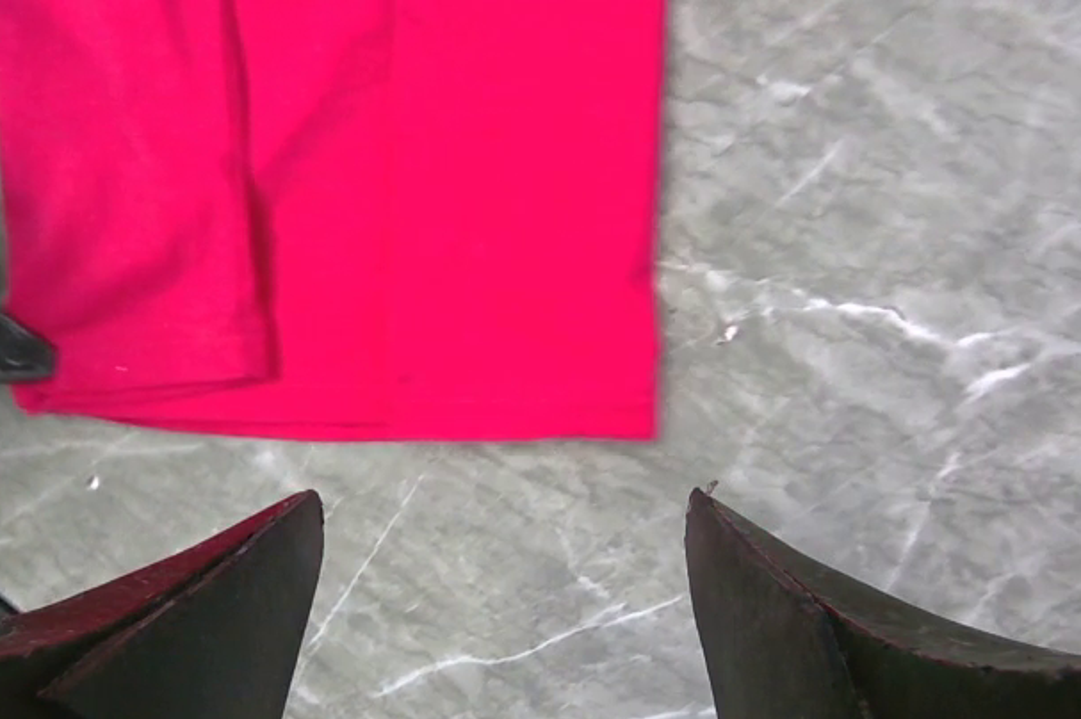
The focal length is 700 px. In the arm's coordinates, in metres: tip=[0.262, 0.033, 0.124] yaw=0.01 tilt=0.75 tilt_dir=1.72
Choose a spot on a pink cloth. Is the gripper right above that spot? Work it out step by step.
Pink cloth: at (330, 218)
Going straight down, the gripper lands at: (552, 432)
Offset right in the picture ≈ -0.082 m
Offset up in the picture ≈ 0.079 m
Picture right, in the arm's axes = (cos(yaw), sin(yaw)) = (cos(0.01), sin(0.01)) = (1.000, 0.010)
Picture up, in the arm's axes = (-sin(yaw), cos(yaw)) = (-0.010, 1.000)
Move = offset right × picture right + offset up × picture up = -0.082 × (1.000, 0.010) + 0.079 × (-0.010, 1.000) = (-0.083, 0.078) m
Target = tip + move = (0.262, 0.033) + (-0.083, 0.078) = (0.179, 0.111) m
Distance to move = √((-0.083)² + 0.078²) = 0.114 m
Lined up (within 0.02 m)? 0.114 ≥ 0.02, so no
